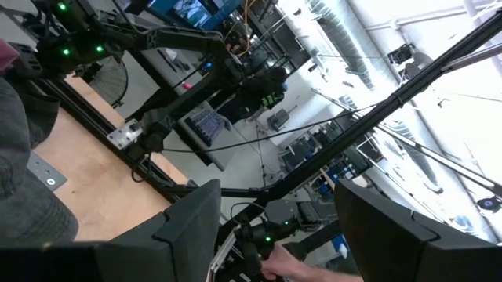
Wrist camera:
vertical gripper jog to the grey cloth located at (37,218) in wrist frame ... Down 10.0 centimetres.
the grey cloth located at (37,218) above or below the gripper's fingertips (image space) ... Below.
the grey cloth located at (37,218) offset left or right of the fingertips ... Left 22.4 centimetres.
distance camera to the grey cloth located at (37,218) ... 24.9 centimetres.
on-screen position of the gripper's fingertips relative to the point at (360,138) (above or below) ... Below.
